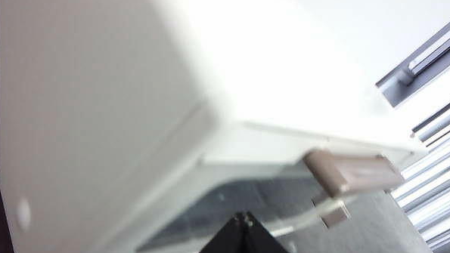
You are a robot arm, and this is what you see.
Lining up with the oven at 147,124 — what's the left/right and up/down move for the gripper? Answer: Translate 1.5in left and 1.4in up.
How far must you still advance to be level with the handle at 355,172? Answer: About 3.1in, forward only.
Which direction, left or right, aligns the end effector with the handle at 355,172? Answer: right
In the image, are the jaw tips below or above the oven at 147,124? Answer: In the image, the jaw tips are below the oven at 147,124.
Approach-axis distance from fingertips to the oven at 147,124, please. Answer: It's 1.0in.
